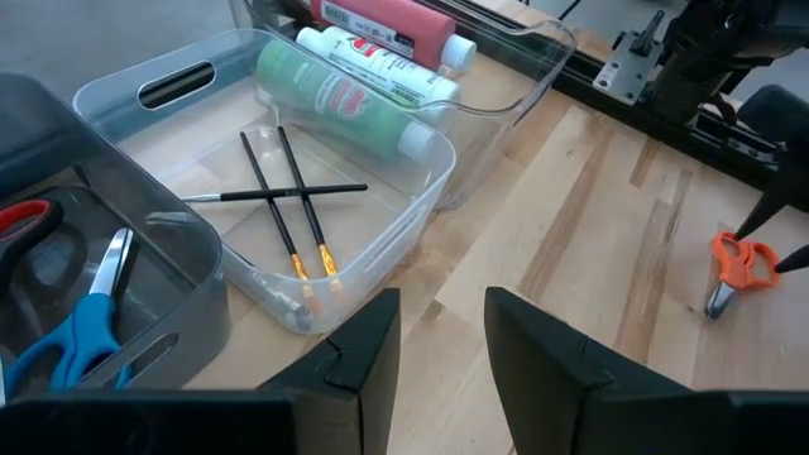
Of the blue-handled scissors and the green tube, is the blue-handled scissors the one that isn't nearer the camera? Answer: No.
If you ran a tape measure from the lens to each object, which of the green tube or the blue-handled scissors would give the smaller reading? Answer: The blue-handled scissors.
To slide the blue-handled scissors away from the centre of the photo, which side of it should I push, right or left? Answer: Right.
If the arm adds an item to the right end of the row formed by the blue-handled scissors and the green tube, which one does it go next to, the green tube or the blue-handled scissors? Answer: The green tube.
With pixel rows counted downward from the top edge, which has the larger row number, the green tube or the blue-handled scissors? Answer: The blue-handled scissors.
